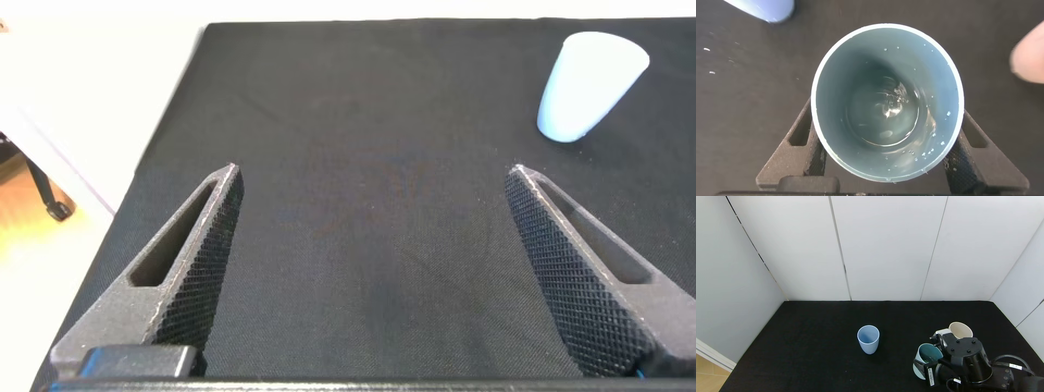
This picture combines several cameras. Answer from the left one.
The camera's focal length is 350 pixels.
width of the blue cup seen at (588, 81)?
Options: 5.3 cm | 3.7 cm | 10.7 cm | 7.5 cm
7.5 cm
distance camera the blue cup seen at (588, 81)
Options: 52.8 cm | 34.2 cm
34.2 cm
